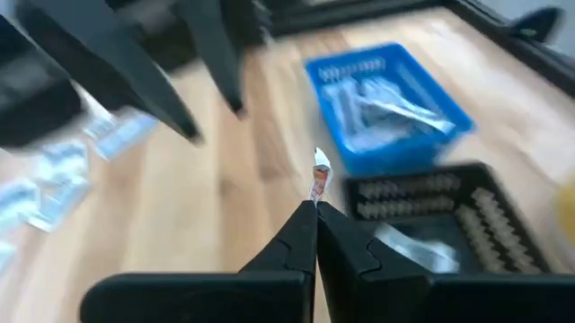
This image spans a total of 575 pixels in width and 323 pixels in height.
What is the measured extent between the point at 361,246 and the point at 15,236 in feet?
1.23

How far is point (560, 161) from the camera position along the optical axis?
0.891 feet

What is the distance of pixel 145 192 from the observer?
0.31 m

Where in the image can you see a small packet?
[321,173]

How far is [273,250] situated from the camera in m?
0.07

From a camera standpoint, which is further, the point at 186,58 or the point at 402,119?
the point at 402,119

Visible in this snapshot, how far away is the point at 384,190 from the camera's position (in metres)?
0.23

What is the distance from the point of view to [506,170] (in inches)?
10.71

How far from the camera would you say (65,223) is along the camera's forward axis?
0.30 meters

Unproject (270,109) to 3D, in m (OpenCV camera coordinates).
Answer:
(-0.022, -0.070, 0.379)

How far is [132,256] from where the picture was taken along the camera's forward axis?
26.5 centimetres

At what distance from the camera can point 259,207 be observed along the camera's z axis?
11.10 inches

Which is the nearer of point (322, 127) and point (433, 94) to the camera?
point (433, 94)

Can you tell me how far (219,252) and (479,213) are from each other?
0.21 m

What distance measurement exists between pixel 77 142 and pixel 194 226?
0.23 m

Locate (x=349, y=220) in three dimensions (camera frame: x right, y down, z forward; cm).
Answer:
(1.8, 1.7, 8.7)

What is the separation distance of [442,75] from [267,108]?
23.1 centimetres
